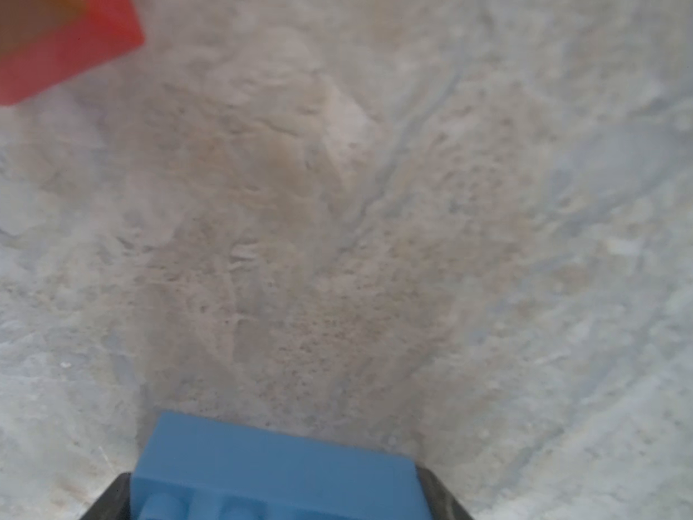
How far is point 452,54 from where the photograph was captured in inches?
2.81

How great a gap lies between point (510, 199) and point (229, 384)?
0.071m

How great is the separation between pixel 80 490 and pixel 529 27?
0.146 metres

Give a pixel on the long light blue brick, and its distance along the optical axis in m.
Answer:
(281, 474), 0.078 m

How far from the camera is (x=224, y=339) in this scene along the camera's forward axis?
83 mm

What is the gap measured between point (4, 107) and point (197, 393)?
0.234 feet

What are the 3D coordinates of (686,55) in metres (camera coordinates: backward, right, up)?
(-0.076, 0.054, 0.031)

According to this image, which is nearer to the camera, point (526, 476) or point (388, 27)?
point (388, 27)

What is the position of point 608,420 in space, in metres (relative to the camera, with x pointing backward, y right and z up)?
(-0.098, 0.058, -0.034)

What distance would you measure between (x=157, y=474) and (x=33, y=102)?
74mm

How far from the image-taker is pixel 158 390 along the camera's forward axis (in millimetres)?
86

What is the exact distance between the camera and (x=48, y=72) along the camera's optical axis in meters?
0.057

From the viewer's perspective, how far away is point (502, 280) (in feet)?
0.280

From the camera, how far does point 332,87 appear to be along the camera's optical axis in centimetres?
7.0

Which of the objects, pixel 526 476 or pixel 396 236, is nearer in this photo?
pixel 396 236

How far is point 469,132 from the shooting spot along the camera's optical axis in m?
0.076

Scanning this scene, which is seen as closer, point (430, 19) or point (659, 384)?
point (430, 19)

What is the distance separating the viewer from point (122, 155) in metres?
0.069
